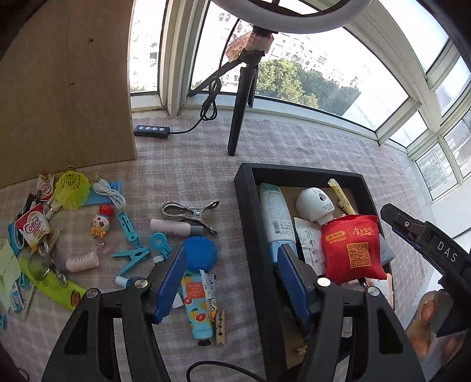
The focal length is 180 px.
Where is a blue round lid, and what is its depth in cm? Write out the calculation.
Position in the image: (200, 252)
Edge pixels: (198, 235), (203, 270)
Size in pixels = √((203 - 198)² + (270 - 235)²) = 35 px
True size ≈ 4.6 cm
Distance from the camera = focal length × true size / size in pixels = 180 × 4.6 / 35 = 23.7 cm
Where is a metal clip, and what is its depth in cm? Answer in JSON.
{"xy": [188, 212], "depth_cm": 24.8}
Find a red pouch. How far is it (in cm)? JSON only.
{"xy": [351, 248], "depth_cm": 19.9}
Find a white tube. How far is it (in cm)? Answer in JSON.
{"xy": [276, 217], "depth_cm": 25.0}
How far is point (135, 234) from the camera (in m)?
0.200
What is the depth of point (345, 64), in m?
0.316
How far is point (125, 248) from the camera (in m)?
0.209
